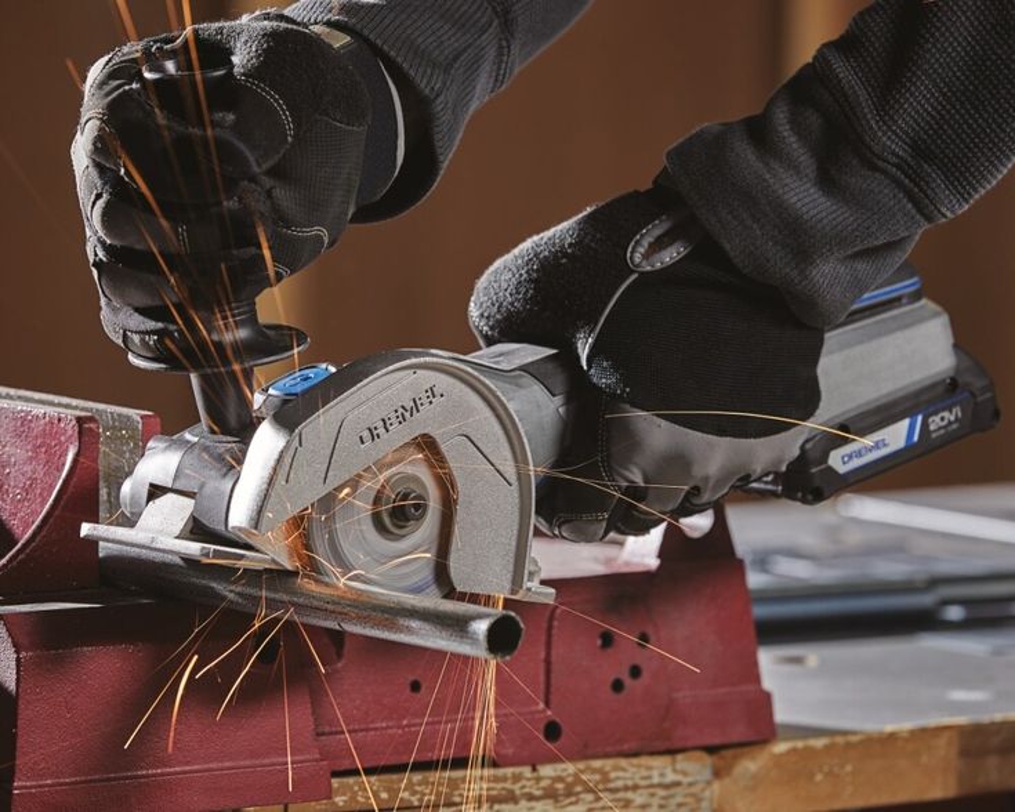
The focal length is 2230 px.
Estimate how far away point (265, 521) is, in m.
0.732
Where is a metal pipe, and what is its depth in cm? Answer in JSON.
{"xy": [323, 602], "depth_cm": 74.5}
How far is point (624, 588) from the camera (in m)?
0.934
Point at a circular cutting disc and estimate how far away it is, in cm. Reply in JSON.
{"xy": [387, 526], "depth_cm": 78.1}
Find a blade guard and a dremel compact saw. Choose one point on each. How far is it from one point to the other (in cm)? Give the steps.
Blade guard: pixel (377, 431), depth ≈ 76.4 cm
Dremel compact saw: pixel (470, 479), depth ≈ 79.5 cm
Offset in the image plane ≈ 3.6 cm
Depth offset = 79.5 - 76.4 = 3.1 cm
Distance = √(offset in the image plane² + depth offset²) = √(3.6² + 3.1²) = 4.8 cm
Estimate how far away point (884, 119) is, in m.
0.836
